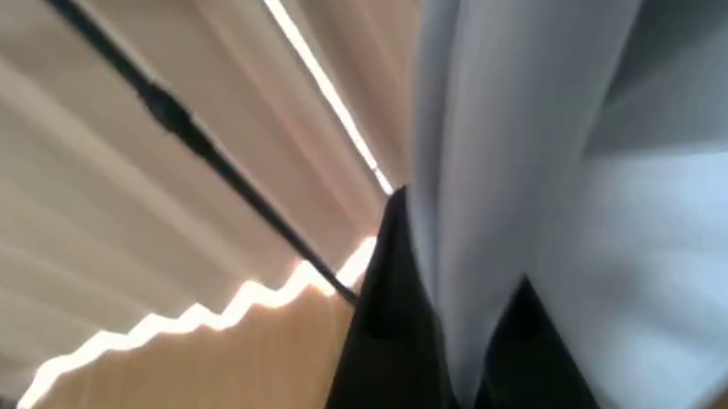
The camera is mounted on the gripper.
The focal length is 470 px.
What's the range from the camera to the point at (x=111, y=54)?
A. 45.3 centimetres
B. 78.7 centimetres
A
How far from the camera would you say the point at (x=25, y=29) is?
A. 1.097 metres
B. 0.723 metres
B
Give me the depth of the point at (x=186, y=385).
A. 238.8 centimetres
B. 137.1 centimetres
B
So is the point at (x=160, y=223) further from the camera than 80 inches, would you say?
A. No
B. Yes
A
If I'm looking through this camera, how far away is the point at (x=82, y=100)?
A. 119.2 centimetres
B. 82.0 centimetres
B
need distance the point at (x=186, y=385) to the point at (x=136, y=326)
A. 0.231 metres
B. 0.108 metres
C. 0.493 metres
A
